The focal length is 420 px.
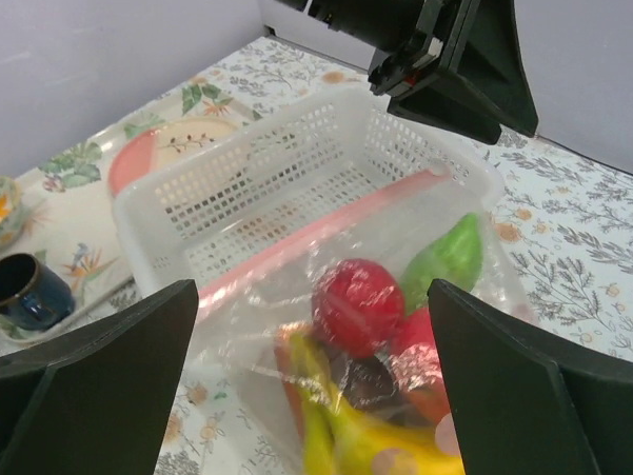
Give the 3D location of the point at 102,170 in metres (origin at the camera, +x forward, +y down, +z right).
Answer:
(0.635, -0.104, -0.331)

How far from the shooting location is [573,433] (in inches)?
2.60

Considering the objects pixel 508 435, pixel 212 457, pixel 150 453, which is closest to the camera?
pixel 508 435

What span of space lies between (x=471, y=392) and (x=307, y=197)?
457 mm

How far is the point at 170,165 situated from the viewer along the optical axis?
0.475 meters

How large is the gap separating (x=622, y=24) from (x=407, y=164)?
282 mm

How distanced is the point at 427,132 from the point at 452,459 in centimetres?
33.5

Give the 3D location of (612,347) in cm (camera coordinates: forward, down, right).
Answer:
(39.6, 10.6, 28.6)

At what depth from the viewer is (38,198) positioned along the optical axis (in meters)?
0.613

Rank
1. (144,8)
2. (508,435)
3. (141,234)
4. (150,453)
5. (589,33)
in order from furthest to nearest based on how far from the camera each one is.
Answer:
1. (144,8)
2. (589,33)
3. (141,234)
4. (150,453)
5. (508,435)

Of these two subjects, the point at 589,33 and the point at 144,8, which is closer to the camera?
the point at 589,33

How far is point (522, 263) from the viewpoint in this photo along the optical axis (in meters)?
0.463

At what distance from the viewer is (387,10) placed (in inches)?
8.91

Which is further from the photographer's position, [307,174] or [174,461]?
[307,174]

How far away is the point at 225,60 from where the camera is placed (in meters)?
0.825

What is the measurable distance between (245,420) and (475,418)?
0.326 meters

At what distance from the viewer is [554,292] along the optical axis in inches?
17.21

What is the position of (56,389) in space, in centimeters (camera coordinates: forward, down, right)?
(7.0, 2.6, -4.5)

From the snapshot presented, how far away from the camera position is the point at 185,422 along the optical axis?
1.292 ft

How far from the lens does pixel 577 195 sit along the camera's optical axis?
0.516m

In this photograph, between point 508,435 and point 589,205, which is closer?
point 508,435

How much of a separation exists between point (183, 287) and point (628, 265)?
0.494m

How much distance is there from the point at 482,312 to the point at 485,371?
1.6cm
